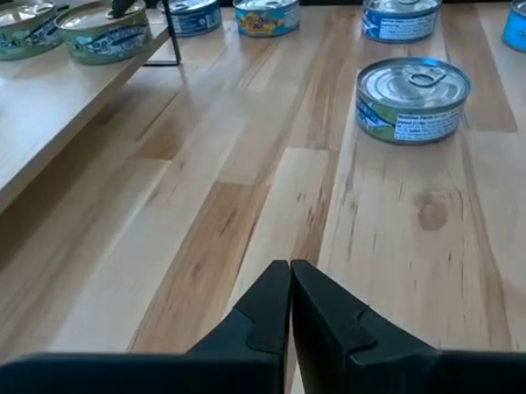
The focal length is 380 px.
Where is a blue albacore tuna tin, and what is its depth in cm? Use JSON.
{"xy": [399, 21], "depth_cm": 41.2}
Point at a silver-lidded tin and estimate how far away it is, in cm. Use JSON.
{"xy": [191, 25], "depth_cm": 49.9}
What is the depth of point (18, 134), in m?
0.28
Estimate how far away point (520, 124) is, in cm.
29.7
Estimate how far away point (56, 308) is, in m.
0.22
